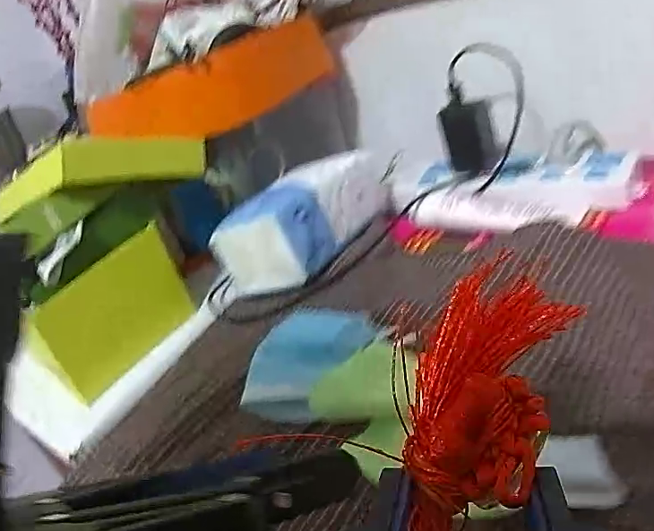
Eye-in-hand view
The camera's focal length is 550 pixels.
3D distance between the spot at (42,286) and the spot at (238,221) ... 7 inches
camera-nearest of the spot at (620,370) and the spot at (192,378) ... The spot at (620,370)
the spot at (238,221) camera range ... 17 inches
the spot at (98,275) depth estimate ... 18 inches
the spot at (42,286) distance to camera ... 17 inches
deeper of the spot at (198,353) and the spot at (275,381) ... The spot at (198,353)
